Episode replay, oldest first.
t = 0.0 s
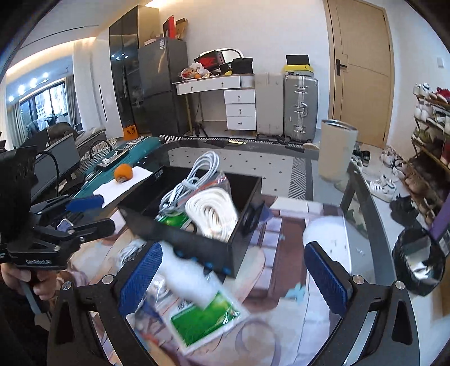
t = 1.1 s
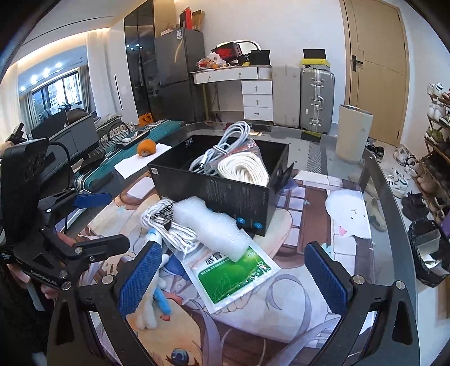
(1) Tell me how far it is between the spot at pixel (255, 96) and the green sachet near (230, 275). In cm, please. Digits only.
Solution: 191.0
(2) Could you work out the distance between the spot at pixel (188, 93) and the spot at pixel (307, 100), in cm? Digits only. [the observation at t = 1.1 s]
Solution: 144.6
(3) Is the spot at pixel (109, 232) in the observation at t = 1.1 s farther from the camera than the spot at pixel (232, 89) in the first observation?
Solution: No
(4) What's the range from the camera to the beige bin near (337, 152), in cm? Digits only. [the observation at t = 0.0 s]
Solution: 29.5
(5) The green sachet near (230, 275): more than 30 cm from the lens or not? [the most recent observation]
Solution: No
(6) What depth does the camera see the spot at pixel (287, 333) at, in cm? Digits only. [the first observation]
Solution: 13.0
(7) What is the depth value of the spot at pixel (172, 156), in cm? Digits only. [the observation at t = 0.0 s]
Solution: 52.3
